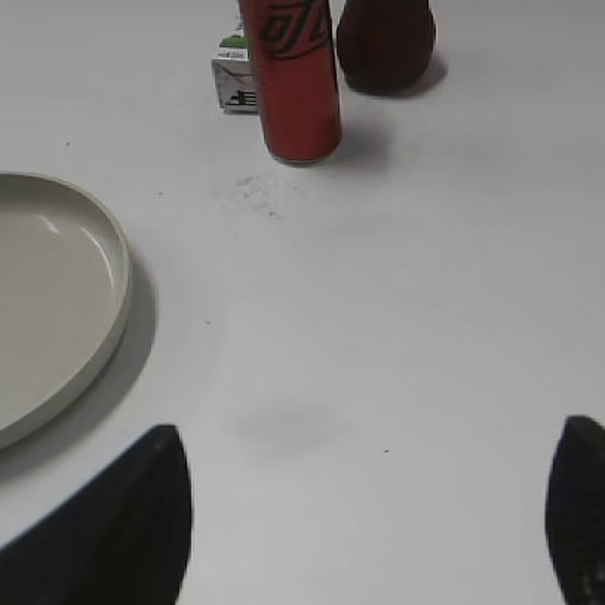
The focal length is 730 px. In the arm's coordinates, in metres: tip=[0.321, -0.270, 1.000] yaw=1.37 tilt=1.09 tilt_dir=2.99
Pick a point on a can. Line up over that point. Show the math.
Can: pixel (289, 33)
Where the gripper would land: below the image
Offset right in the image: about -0.052 m
Offset up in the image: about 0.342 m
Image right, in the arm's axes = (cos(yaw), sin(yaw)) = (cos(1.37), sin(1.37)) = (0.199, 0.980)
Image up, in the arm's axes = (-sin(yaw), cos(yaw)) = (-0.980, 0.199)
Move = offset right * image right + offset up * image up = -0.052 * (0.199, 0.980) + 0.342 * (-0.980, 0.199) = (-0.346, 0.017) m
Goal = tip + move = (0.321, -0.270) + (-0.346, 0.017) = (-0.025, -0.253) m
Distance to move = sqrt((-0.346)^2 + 0.017^2) = 0.346 m
Already lined up (within 0.02 m)? 0.346 >= 0.02, so no
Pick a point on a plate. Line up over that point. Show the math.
Plate: pixel (15, 260)
Where the gripper would land: below the image
Offset right in the image: about -0.230 m
Offset up in the image: about 0.259 m
Image right, in the arm's axes = (cos(yaw), sin(yaw)) = (cos(1.37), sin(1.37)) = (0.199, 0.980)
Image up, in the arm's axes = (-sin(yaw), cos(yaw)) = (-0.980, 0.199)
Move = offset right * image right + offset up * image up = -0.230 * (0.199, 0.980) + 0.259 * (-0.980, 0.199) = (-0.300, -0.174) m
Goal = tip + move = (0.321, -0.270) + (-0.300, -0.174) = (0.021, -0.444) m
Distance to move = sqrt((-0.300)^2 + (-0.174)^2) = 0.347 m
Already lined up (within 0.02 m)? 0.347 >= 0.02, so no
